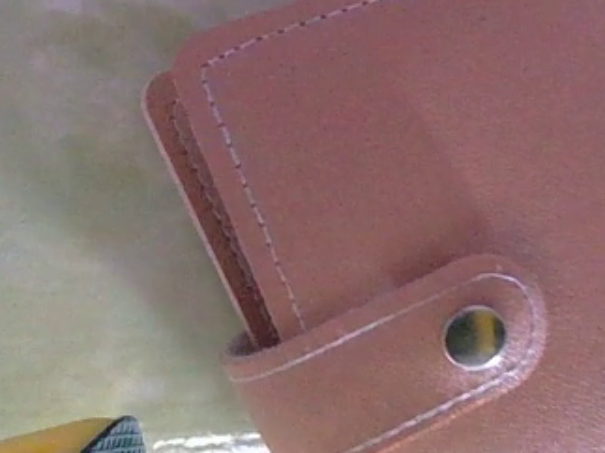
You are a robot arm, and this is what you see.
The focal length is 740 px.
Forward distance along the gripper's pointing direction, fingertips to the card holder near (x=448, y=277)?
1.7 centimeters or so.
